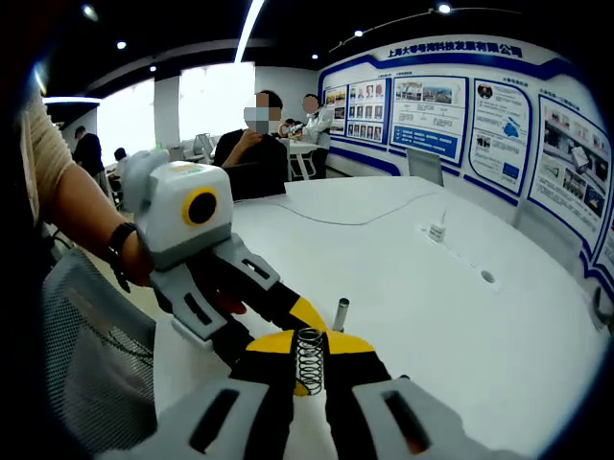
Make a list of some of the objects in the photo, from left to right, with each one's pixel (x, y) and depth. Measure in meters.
gray mesh chair: [202, 147]; 2.485 m
blue white poster: [336, 97]; 3.488 m
metal cylinder: [343, 303]; 0.201 m
blue white poster: [366, 108]; 2.808 m
gray mesh chair: [427, 166]; 1.382 m
blue white poster: [429, 112]; 1.795 m

